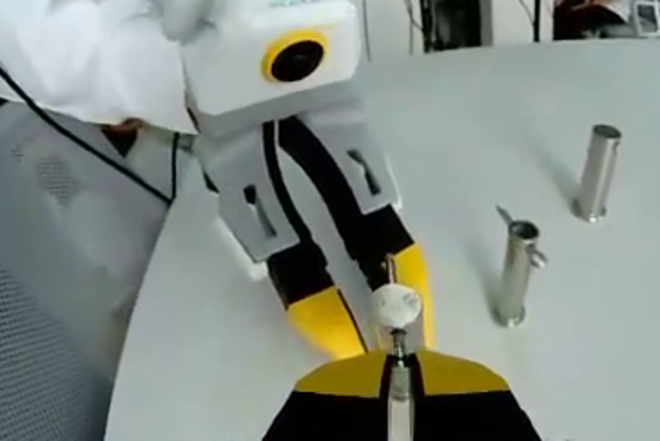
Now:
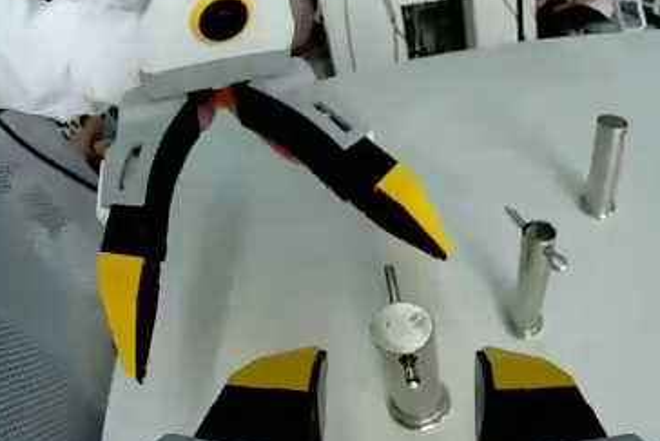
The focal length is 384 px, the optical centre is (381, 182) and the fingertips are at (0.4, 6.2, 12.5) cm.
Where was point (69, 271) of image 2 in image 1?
[81, 241]
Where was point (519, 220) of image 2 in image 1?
[507, 218]
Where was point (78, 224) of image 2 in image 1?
[91, 195]
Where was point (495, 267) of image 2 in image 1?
[484, 259]
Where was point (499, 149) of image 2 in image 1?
[500, 149]
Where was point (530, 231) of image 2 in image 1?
[516, 229]
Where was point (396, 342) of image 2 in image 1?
[389, 317]
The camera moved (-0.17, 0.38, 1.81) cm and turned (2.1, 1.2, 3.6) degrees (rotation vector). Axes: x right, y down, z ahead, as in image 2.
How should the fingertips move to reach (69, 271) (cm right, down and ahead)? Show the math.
In image 1: (81, 241)
Lens distortion: too large to triangulate
Estimated depth: about 19.9 cm
Right of the camera: about -22.0 cm
Down from the camera: about 6.3 cm
Offset = (right, down, depth) - fingertips = (-22.0, 6.3, 19.9) - (0.4, 6.2, 12.5) = (-22.4, 0.1, 7.4) cm
Between the fingers? no
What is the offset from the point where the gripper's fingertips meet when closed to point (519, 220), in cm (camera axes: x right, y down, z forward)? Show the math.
In image 1: (507, 218)
Lens distortion: small
Without the rotation = (507, 218) rotated by (-2.1, -1.2, -3.6) degrees = (501, 224)
Parallax in x = 501 - 519 = -18 px
Pixels from centre = 501 - 381 = 120 px
Depth = (focal length * move right - pixels from centre * move ahead) / parallax = (384 * (-0.17) - 120 * 1.81) / (-18) = (-65.28 - 217.2) / (-18) = -282.48 / (-18) = 15.7 cm
Right of the camera: about 5.9 cm
Down from the camera: about 1.6 cm
Offset = (right, down, depth) - fingertips = (5.9, 1.6, 15.7) - (0.4, 6.2, 12.5) = (5.5, -4.6, 3.2) cm
Between the fingers? no
